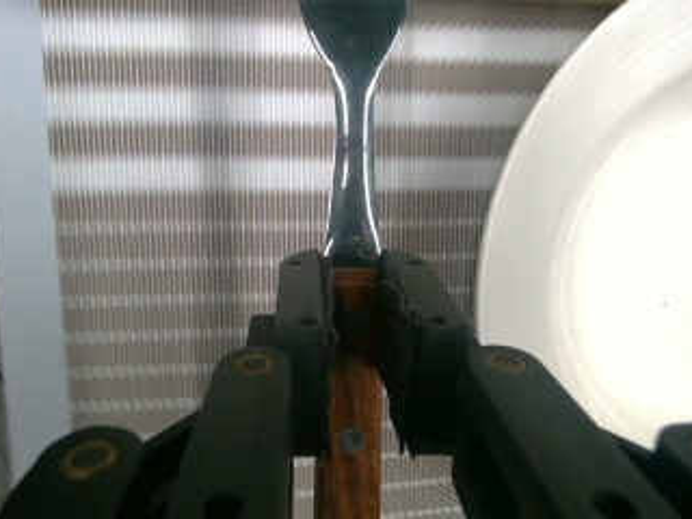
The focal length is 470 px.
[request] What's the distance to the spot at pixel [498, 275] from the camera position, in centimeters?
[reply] 14.8
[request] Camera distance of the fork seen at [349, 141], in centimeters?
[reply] 9.7
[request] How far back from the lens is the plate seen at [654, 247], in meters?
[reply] 0.187
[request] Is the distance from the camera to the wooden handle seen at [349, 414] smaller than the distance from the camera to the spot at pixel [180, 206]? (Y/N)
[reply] Y.
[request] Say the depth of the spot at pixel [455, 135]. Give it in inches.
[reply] 6.9
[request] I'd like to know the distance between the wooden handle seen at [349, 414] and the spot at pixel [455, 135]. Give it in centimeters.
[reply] 11.9
